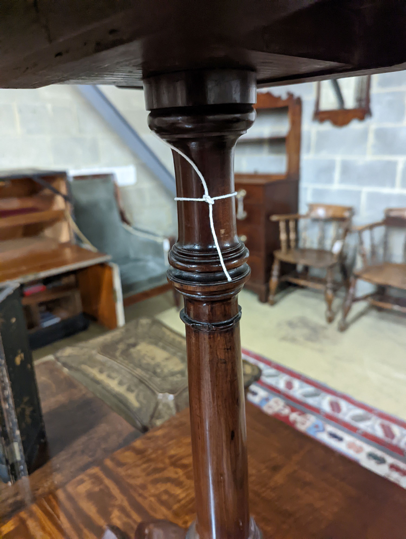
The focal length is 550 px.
**Question:** please estimate depth for the chair seat at pixel (307, 257)
**Answer:** 3.97 meters

**Question:** please estimate depth for pixel (157, 363)
**Answer:** 2.69 meters

**Question:** please estimate depth for pixel (192, 18)
**Answer:** 1.41 meters

**Question:** please estimate depth for pixel (258, 205)
**Answer:** 4.01 meters

